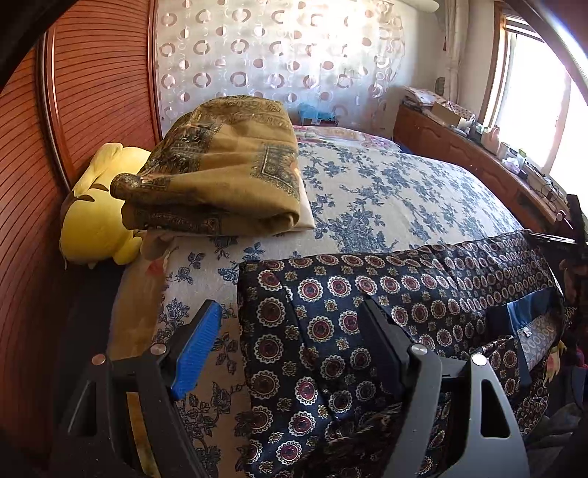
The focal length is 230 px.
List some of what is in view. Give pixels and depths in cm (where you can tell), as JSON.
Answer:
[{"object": "white-and-blue floral cover", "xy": [386, 198], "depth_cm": 28.3}, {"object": "yellow plush toy", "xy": [99, 209], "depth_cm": 37.0}, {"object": "folded olive-gold blanket", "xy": [228, 165], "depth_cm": 18.6}, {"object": "wooden wardrobe", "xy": [92, 91]}]

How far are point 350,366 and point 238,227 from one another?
13.5cm

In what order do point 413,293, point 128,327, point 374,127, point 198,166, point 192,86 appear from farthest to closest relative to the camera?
point 374,127
point 192,86
point 128,327
point 198,166
point 413,293

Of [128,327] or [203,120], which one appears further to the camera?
[128,327]

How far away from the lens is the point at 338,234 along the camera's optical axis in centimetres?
22.1

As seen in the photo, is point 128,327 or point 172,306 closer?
point 172,306

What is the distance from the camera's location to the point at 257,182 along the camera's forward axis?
0.169 m

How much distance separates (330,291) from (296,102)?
82.45 inches

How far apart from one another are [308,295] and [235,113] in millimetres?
294

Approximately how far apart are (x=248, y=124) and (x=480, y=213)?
42.9 centimetres

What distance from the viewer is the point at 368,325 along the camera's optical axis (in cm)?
9.7

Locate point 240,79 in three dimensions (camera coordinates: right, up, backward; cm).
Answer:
(-41.7, 143.1, -150.7)

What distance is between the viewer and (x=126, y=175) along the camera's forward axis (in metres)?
0.149

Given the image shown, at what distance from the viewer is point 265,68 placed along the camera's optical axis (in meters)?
1.478

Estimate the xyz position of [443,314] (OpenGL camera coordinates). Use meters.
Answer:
(0.119, -0.051, -0.141)

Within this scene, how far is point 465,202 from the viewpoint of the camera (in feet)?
1.085

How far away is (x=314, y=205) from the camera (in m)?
0.249

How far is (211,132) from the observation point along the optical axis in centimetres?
22.9
